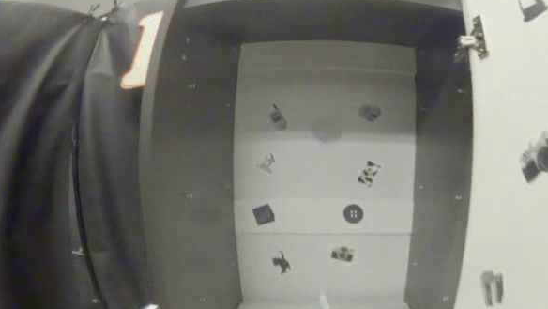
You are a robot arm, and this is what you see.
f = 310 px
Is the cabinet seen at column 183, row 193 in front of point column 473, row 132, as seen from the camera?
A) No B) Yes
A) No
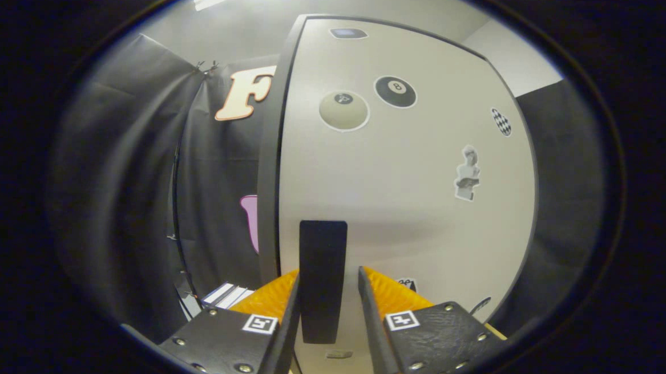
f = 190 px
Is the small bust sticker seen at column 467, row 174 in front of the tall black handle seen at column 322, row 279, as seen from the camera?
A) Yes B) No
B) No
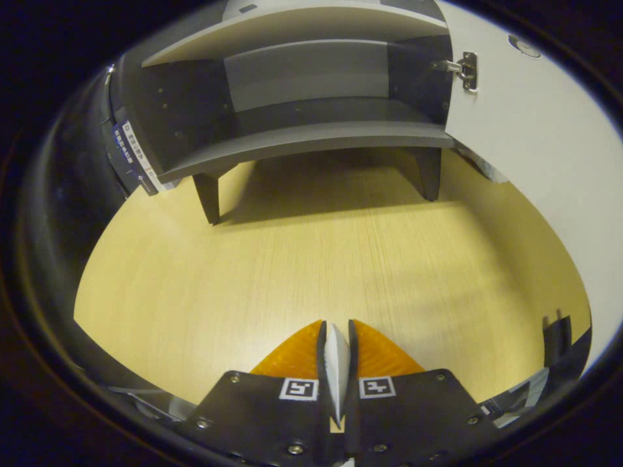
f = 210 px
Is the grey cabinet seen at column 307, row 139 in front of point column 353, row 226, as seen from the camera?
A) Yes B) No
A) Yes
